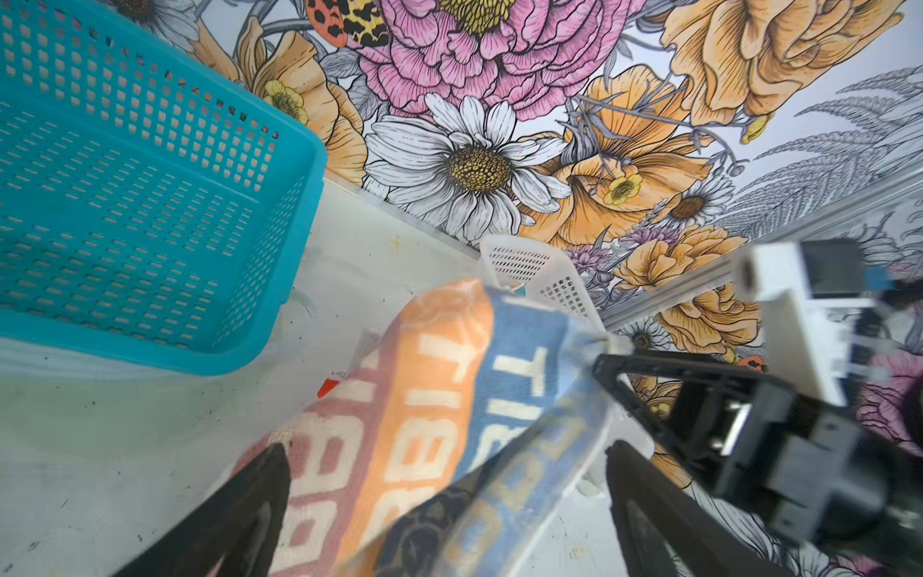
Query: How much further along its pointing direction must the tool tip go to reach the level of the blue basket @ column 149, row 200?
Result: Roughly 26.1 centimetres.
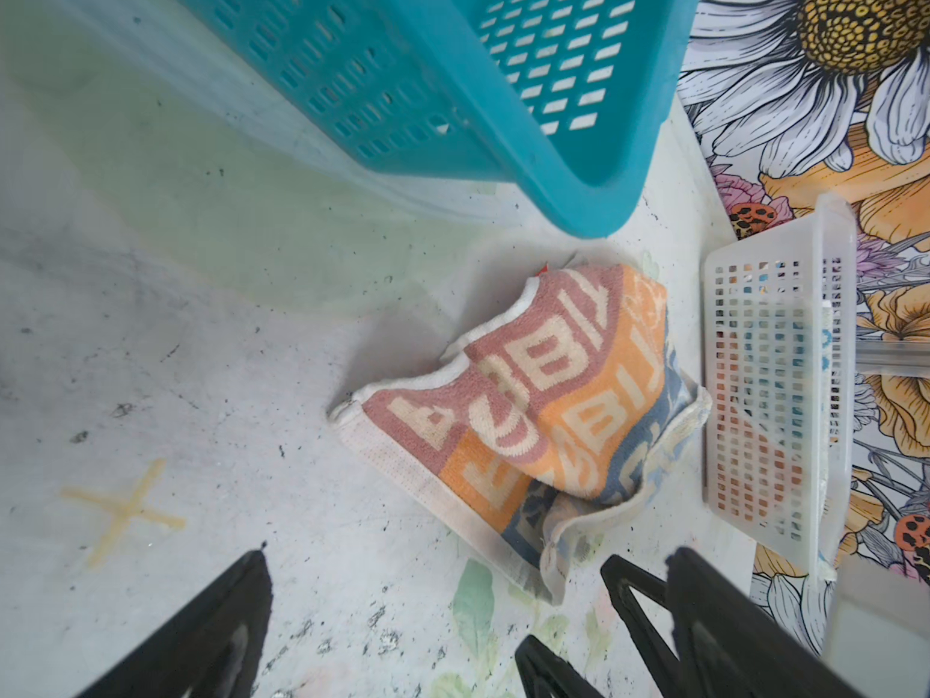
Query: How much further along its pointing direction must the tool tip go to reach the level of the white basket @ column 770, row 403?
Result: Roughly 26.0 centimetres.
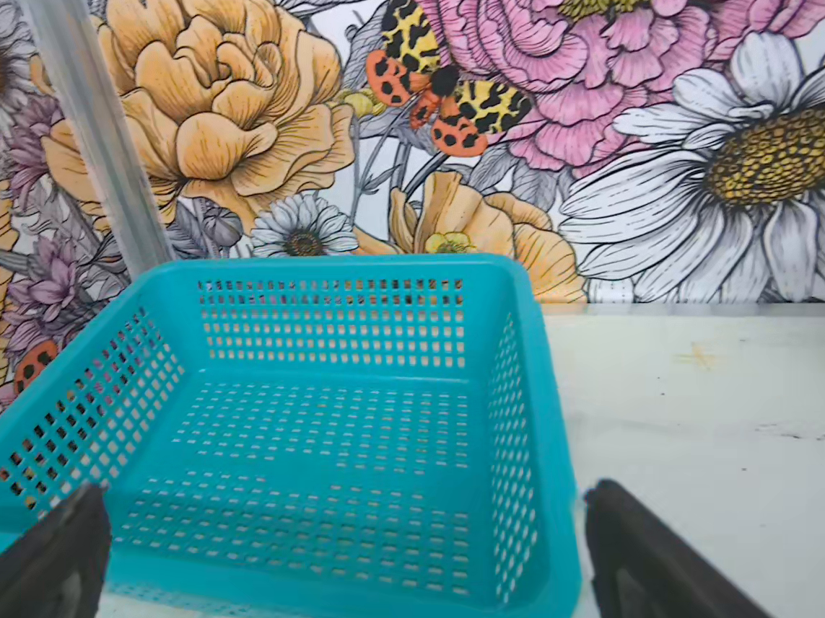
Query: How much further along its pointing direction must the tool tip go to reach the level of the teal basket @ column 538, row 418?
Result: Roughly 13.0 centimetres.
